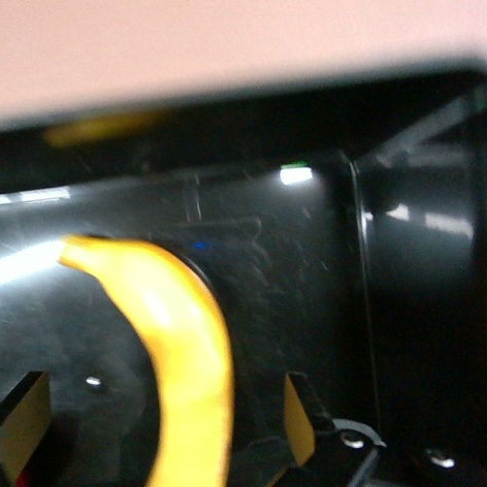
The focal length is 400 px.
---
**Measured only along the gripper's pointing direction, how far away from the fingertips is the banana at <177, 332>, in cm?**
To be level with the banana at <177, 332>, the gripper must still advance 1.9 cm.

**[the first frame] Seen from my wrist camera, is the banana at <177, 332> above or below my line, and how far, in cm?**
In gripper coordinates, the vertical delta from the gripper's pointing axis to the banana at <177, 332> is 2.0 cm up.

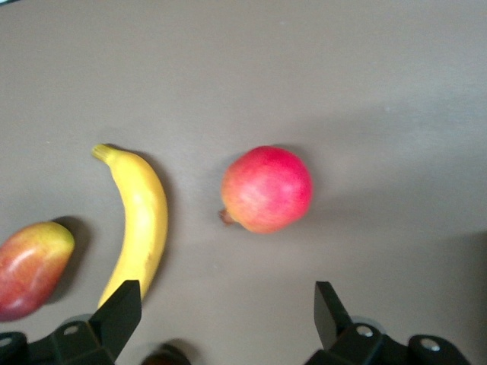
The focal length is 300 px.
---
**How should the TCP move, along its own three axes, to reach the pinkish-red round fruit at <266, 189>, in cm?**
For the jaws to reach the pinkish-red round fruit at <266, 189>, they need to travel 2.6 cm right, 5.3 cm up and 6.8 cm forward.

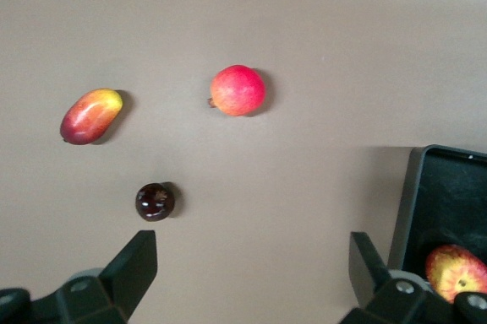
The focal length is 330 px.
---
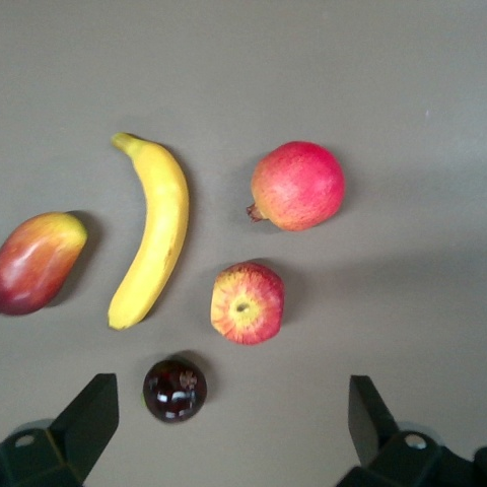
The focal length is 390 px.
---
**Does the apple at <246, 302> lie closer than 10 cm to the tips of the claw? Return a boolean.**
False

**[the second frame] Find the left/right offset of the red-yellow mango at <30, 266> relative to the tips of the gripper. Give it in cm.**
Lining my fingers up with the red-yellow mango at <30, 266> takes a sideways move of 19.6 cm left.

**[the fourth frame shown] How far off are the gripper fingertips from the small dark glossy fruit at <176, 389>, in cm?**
The gap between the jaw tips and the small dark glossy fruit at <176, 389> is about 21.8 cm.

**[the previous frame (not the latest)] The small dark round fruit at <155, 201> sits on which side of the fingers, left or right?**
Relative to the gripper, the small dark round fruit at <155, 201> is on the left.

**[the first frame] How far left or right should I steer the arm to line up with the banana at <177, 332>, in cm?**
The lateral offset of the banana at <177, 332> from the gripper fingertips is 0.4 cm right.

